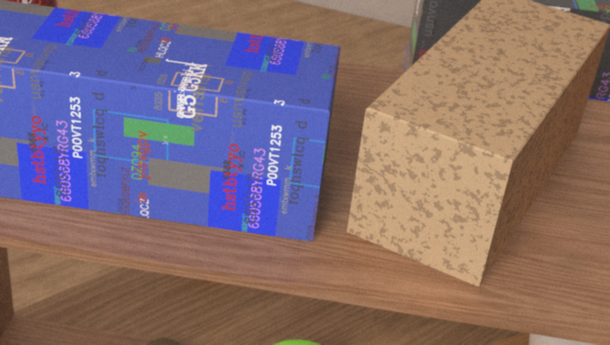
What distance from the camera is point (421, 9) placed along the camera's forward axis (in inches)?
29.85

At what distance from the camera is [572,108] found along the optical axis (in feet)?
1.722

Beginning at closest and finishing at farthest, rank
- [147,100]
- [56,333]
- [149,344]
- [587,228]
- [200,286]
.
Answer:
[147,100], [587,228], [149,344], [56,333], [200,286]

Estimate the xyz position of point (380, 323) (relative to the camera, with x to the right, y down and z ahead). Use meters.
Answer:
(0.067, 0.134, 0.853)

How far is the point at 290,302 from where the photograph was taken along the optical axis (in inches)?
33.98

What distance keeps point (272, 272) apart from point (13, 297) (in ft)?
5.247

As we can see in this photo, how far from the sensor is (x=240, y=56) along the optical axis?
46.6 centimetres

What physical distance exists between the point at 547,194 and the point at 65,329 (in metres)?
0.445

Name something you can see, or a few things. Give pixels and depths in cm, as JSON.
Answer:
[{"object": "box", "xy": [474, 134], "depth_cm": 43.2}]

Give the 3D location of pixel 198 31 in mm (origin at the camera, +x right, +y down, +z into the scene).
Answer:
(-54, -71, 483)

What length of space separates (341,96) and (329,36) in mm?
2446

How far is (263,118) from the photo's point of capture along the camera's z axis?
0.438 metres

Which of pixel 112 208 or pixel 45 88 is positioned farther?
pixel 112 208

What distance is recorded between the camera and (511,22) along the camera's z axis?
1.748 ft

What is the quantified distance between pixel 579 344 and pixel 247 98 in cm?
46.6

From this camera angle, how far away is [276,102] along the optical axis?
1.424ft

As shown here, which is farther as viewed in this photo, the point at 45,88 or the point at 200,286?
the point at 200,286

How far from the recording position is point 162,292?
0.859m
